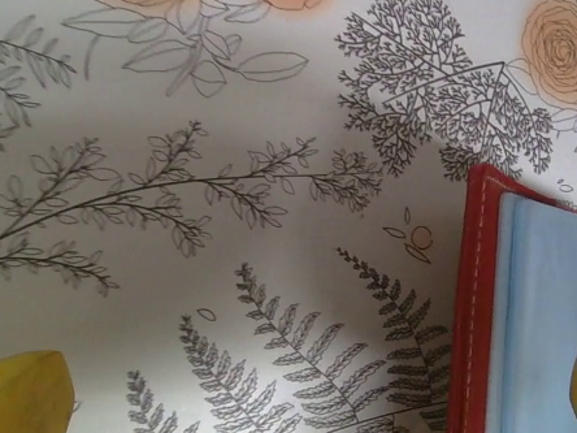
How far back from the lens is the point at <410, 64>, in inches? Around 6.1 inches.
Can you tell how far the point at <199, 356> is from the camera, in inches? Around 5.3 inches.
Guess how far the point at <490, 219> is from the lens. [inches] Around 5.5 inches.
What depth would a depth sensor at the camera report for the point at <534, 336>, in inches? Around 5.4 inches.
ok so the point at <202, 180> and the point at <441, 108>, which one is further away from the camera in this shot The point at <441, 108>.
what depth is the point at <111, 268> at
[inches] Around 5.1 inches.
